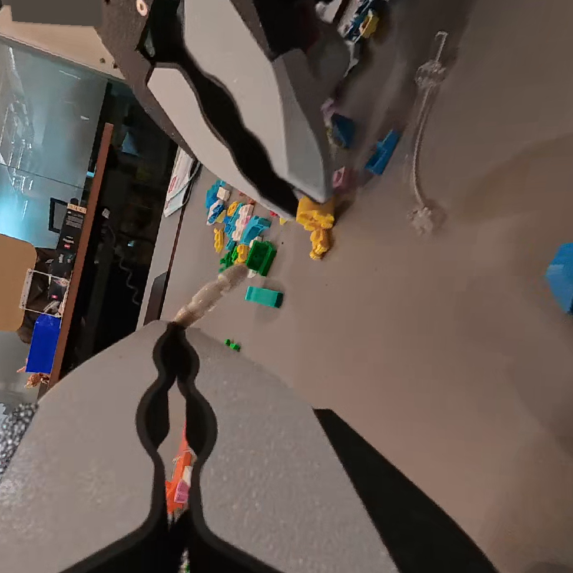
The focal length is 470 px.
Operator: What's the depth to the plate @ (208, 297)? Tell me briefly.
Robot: I'd estimate 5.3 inches.
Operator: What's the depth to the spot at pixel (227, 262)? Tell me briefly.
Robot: I'd estimate 13.3 inches.
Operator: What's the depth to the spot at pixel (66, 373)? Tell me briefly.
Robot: I'd estimate 63.9 inches.
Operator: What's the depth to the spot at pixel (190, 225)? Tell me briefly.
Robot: I'd estimate 19.9 inches.
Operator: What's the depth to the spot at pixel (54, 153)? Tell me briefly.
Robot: I'd estimate 150.2 inches.
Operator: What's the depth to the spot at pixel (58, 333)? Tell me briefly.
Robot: I'd estimate 68.8 inches.
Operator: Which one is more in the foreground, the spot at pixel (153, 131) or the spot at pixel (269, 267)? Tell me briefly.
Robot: The spot at pixel (269, 267) is nearer.
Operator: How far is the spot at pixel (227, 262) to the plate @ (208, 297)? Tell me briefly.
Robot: The distance is about 8.1 inches.
